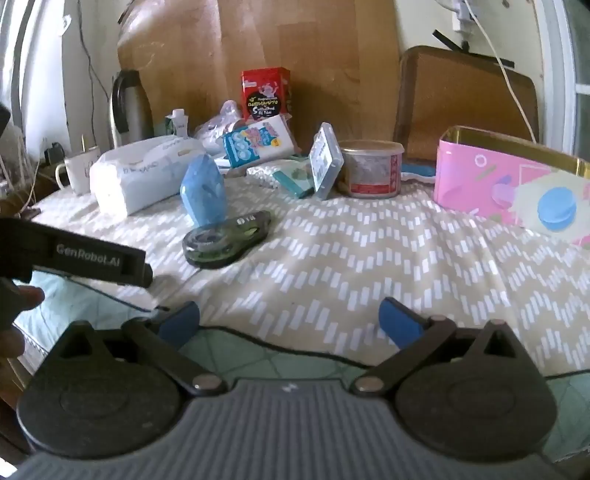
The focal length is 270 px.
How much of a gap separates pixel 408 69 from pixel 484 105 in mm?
190

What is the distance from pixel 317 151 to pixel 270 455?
30.5cm

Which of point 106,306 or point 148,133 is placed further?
point 148,133

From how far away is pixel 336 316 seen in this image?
0.462ft

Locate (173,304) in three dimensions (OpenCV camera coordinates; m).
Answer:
(-0.072, 0.045, 0.155)

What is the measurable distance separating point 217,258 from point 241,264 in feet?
0.058

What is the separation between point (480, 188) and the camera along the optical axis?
8.69 inches

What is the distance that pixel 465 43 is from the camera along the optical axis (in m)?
0.401

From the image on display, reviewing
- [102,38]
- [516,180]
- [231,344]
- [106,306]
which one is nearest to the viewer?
[231,344]

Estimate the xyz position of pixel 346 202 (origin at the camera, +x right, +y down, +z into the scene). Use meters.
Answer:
(0.060, -0.032, 0.276)

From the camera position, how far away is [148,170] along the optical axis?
289 mm

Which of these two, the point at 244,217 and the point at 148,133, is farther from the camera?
the point at 148,133

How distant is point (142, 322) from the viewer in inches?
3.11

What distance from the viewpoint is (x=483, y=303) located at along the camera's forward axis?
132 mm

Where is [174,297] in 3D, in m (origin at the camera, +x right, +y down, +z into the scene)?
(-0.073, 0.042, 0.161)

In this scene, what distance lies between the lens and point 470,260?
0.556 feet

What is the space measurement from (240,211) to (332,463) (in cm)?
25.5

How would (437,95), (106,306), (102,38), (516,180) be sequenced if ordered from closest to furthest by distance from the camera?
(106,306), (516,180), (437,95), (102,38)

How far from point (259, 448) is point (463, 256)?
197mm

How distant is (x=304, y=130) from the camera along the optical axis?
0.600m

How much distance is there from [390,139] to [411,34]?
261 mm

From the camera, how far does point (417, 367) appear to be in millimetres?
60

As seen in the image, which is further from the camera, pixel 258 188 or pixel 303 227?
pixel 258 188
